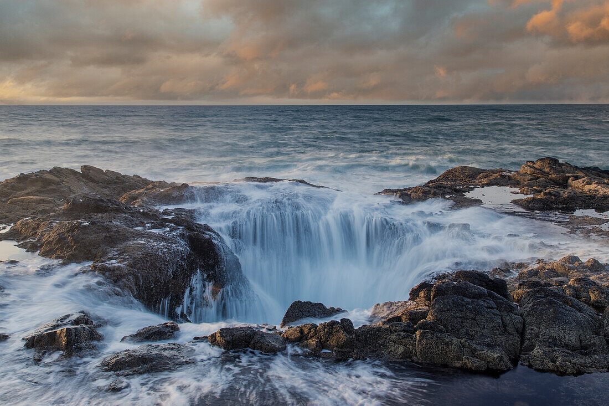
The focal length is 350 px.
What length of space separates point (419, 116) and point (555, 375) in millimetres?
69627

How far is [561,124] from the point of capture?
51.0m

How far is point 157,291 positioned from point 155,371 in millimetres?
2644

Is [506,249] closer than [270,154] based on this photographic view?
Yes

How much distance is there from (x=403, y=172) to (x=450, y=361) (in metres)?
18.7

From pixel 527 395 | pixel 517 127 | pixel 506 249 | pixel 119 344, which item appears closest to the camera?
pixel 527 395

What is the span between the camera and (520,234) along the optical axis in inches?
384

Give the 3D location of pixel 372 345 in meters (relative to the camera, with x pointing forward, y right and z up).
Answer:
(5.11, 0.98, -2.06)

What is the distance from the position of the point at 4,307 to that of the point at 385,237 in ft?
27.6

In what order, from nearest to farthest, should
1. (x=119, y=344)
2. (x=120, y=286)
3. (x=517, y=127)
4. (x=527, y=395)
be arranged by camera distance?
(x=527, y=395) < (x=119, y=344) < (x=120, y=286) < (x=517, y=127)

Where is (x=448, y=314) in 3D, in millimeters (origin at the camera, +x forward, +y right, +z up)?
(5270, 2139, -1665)

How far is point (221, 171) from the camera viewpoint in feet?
75.2

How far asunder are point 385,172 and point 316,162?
16.8ft

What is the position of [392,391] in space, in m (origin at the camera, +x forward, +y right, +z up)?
(4.26, 1.06, -2.27)

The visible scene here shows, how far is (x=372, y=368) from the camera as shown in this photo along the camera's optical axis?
471cm

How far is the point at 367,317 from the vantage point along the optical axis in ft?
20.8

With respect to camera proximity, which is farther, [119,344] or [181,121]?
[181,121]

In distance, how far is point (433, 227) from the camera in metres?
10.3

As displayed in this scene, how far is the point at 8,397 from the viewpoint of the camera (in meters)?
3.88

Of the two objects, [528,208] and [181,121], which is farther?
[181,121]

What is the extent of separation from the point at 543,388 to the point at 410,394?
162cm

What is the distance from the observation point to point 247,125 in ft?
170

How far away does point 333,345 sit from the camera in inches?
200
